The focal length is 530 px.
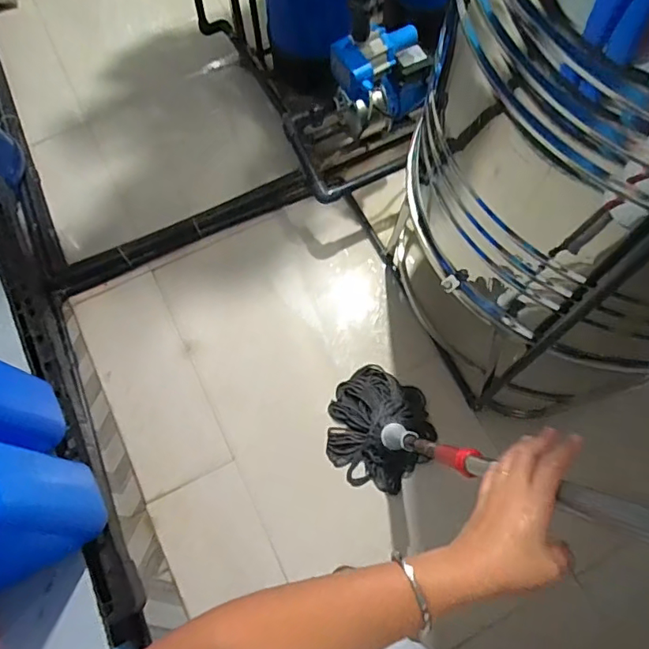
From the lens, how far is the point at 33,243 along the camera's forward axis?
1.488 meters

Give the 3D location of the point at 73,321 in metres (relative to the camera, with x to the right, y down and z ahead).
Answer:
(-0.708, -0.008, 1.491)

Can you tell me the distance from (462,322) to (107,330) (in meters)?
0.981

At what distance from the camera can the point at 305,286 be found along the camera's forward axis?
58.10 inches

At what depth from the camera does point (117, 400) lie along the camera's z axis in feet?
4.708

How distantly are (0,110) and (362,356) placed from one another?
4.866ft

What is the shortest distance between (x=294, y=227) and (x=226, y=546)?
87.9 cm

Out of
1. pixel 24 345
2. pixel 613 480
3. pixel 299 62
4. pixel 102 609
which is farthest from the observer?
pixel 299 62

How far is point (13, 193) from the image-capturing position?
156.2 centimetres

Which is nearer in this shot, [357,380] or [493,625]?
[493,625]

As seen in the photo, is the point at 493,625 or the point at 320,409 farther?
the point at 320,409

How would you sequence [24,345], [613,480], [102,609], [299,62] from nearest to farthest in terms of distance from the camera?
[102,609]
[24,345]
[613,480]
[299,62]

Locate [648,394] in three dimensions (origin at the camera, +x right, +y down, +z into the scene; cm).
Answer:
(86.5, 18.7, 140.9)

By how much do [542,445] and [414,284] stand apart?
992 millimetres

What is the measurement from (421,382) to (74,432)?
2.924 ft

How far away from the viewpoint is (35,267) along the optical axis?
146.2 centimetres

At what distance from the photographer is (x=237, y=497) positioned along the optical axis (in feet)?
4.301

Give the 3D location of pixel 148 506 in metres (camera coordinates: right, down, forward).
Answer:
(-0.437, 0.453, 1.313)

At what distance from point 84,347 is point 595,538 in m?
1.364

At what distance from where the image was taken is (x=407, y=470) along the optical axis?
1309 mm

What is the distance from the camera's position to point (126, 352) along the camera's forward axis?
1.477 meters

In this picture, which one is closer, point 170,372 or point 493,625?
point 493,625

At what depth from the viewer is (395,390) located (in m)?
1.339
